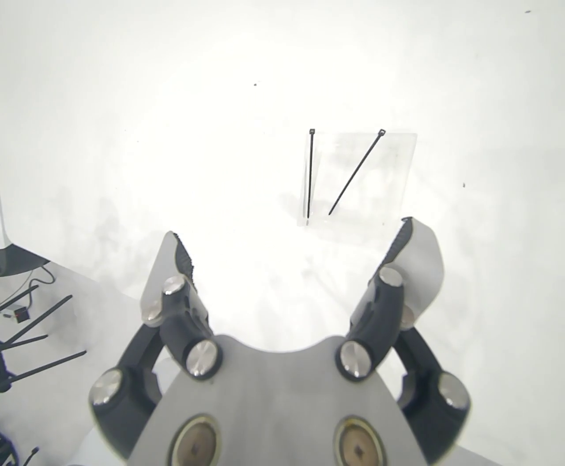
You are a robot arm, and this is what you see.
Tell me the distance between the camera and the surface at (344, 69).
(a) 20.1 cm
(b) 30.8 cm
(a) 20.1 cm
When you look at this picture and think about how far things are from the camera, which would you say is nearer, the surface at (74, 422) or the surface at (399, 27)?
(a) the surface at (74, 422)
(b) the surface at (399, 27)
(b) the surface at (399, 27)
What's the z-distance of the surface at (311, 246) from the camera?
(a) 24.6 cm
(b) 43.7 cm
(a) 24.6 cm
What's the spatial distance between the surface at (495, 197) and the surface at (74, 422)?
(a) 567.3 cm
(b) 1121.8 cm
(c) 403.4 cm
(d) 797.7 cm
(c) 403.4 cm
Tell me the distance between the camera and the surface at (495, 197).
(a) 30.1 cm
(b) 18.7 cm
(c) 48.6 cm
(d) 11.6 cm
(b) 18.7 cm
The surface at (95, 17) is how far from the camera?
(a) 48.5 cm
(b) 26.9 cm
(b) 26.9 cm
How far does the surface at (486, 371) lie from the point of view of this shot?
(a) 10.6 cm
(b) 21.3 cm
(b) 21.3 cm
